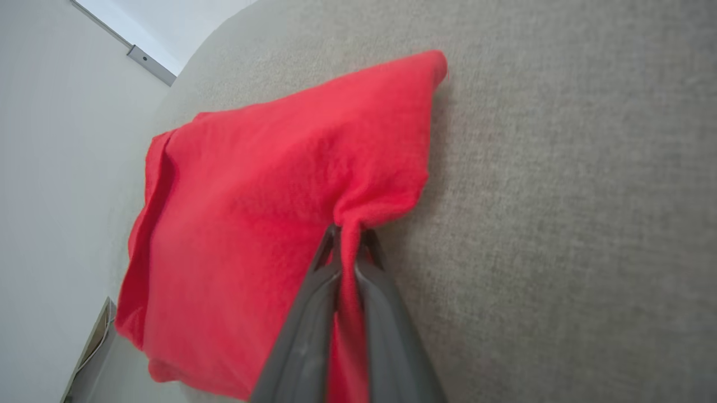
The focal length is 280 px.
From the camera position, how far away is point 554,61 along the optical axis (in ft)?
0.324

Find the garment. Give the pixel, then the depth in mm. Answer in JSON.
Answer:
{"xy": [269, 212], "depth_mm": 120}

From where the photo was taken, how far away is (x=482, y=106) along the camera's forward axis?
10.6cm

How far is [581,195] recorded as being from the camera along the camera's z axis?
0.266 feet

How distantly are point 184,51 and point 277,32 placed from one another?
0.751 m

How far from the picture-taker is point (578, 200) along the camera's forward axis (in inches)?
3.19

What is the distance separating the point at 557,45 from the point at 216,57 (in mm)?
300

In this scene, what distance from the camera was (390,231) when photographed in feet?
0.349

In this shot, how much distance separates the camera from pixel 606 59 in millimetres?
90

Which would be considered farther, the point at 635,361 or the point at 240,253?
the point at 240,253

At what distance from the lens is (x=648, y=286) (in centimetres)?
6.8

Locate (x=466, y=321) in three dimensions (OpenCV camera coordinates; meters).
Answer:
(0.034, 0.039, 0.087)

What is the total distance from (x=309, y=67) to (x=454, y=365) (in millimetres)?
177

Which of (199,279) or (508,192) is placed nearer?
(508,192)

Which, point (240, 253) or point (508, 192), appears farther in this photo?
point (240, 253)

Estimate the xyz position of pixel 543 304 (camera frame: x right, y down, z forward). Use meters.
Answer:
(0.053, 0.030, 0.078)

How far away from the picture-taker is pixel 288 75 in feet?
0.616
